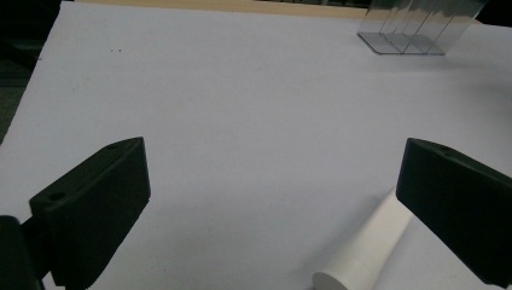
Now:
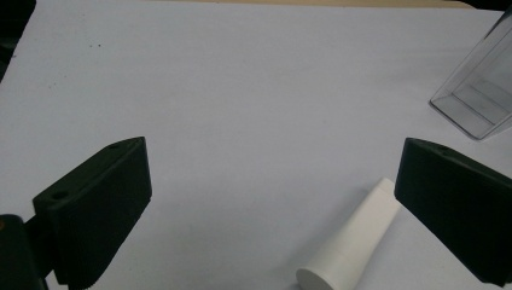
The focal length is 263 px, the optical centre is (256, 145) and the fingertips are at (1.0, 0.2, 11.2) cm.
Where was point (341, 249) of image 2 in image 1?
[356, 254]
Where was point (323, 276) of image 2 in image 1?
[340, 279]
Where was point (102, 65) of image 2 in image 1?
[122, 70]
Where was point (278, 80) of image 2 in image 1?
[291, 89]
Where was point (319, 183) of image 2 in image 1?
[332, 190]
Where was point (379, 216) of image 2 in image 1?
[392, 224]
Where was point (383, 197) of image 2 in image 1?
[395, 205]
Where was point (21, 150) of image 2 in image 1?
[46, 150]
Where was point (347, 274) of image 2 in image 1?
[363, 279]
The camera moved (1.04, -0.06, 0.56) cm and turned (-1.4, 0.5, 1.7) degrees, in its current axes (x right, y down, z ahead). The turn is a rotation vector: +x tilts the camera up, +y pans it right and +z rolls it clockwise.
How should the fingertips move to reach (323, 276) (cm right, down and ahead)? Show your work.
In image 1: (340, 279)
Lens distortion: small
Without the rotation = (340, 279) rotated by (1.4, -0.5, -1.7) degrees = (340, 268)
Disparity in x = 340 - 323 = 17 px
Pixels from centre = 340 - 256 = 84 px
Depth = (focal length * move right - pixels from centre * move ahead) / disparity = (263 * 1.04 - 84 * 0.56) / 17 = (273.52 - 47.04) / 17 = 226.48 / 17 = 13.3 cm
Right of the camera = (x - centre x) * depth / focal length = (323 - 256) * 13.3 / 263 = 3.4 cm
Down from the camera = (y - centre y) * depth / focal length = (276 - 145) * 13.3 / 263 = 6.6 cm
From the fingertips = (right, down, depth) - fingertips = (3.4, 6.6, 13.3) - (1.0, 0.2, 11.2) = (2.4, 6.4, 2.1) cm
Would closing now pinch that exact spot? no
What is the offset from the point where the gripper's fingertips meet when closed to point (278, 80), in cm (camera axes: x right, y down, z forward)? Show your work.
In image 1: (291, 89)
Lens distortion: small
Without the rotation = (291, 89) rotated by (1.4, -0.5, -1.7) degrees = (287, 81)
Disparity in x = 287 - 278 = 9 px, too small to triangulate
Depth by eye ~ 26.2 cm
Right of the camera = (x - centre x) * depth / focal length = (278 - 256) * 26.2 / 263 = 2.2 cm
Down from the camera = (y - centre y) * depth / focal length = (80 - 145) * 26.2 / 263 = -6.5 cm
From the fingertips = (right, down, depth) - fingertips = (2.2, -6.5, 26.2) - (1.0, 0.2, 11.2) = (1.2, -6.7, 15.0) cm
Would closing now pinch that exact spot? no
